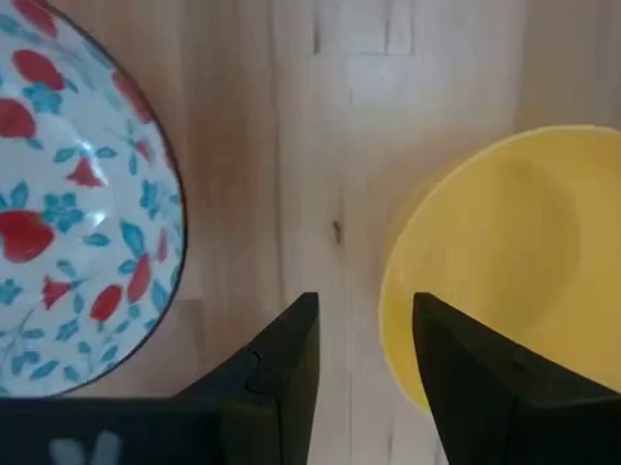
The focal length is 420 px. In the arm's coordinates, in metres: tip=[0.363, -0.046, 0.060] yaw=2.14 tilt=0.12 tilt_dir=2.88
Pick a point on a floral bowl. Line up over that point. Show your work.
Floral bowl: pixel (29, 194)
Going straight down, the gripper lands at: (337, 231)
Error right in the picture: about -0.114 m
Error up in the picture: about 0.020 m
Picture right, in the arm's axes = (cos(yaw), sin(yaw)) = (cos(2.14), sin(2.14)) = (-0.539, 0.842)
Picture up, in the arm's axes = (-sin(yaw), cos(yaw)) = (-0.842, -0.539)
Move = error right * picture right + error up * picture up = -0.114 * (-0.539, 0.842) + 0.020 * (-0.842, -0.539) = (0.045, -0.107) m
Goal = tip + move = (0.363, -0.046) + (0.045, -0.107) = (0.408, -0.153) m
Distance to move = sqrt(0.045^2 + (-0.107)^2) = 0.116 m
Lined up before moving (within 0.02 m)? 0.116 >= 0.02, so no
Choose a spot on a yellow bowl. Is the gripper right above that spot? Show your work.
Yellow bowl: pixel (545, 260)
Going straight down, the gripper lands at: (337, 231)
Error right in the picture: about 0.094 m
Error up in the picture: about -0.014 m
Picture right, in the arm's axes = (cos(yaw), sin(yaw)) = (cos(2.14), sin(2.14)) = (-0.539, 0.842)
Picture up, in the arm's axes = (-sin(yaw), cos(yaw)) = (-0.842, -0.539)
Move = error right * picture right + error up * picture up = 0.094 * (-0.539, 0.842) + (-0.014) * (-0.842, -0.539) = (-0.039, 0.087) m
Goal = tip + move = (0.363, -0.046) + (-0.039, 0.087) = (0.324, 0.041) m
Distance to move = sqrt((-0.039)^2 + 0.087^2) = 0.095 m
Lined up (within 0.02 m)? 0.095 >= 0.02, so no
